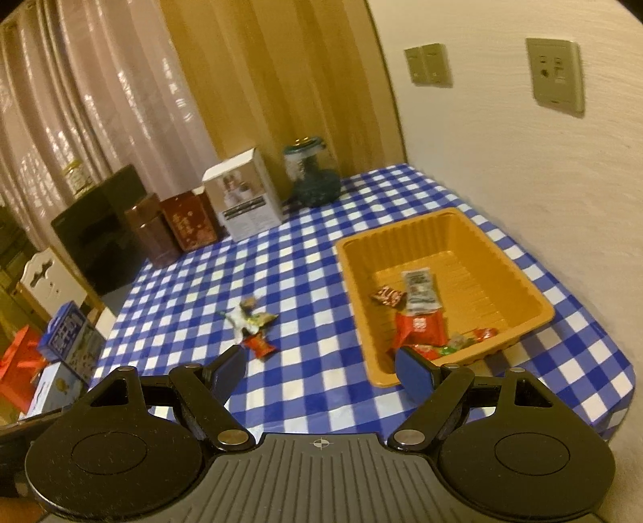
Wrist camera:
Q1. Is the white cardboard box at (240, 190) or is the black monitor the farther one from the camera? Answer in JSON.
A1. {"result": "black monitor"}

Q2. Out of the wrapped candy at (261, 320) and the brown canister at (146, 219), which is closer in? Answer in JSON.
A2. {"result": "wrapped candy"}

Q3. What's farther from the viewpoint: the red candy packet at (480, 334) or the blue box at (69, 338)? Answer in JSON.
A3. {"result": "blue box"}

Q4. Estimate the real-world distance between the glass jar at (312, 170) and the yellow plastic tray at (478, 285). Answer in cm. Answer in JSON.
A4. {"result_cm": 46.6}

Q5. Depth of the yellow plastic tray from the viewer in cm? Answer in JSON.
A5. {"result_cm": 39.3}

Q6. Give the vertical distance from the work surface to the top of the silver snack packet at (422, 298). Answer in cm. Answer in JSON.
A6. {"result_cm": 2.4}

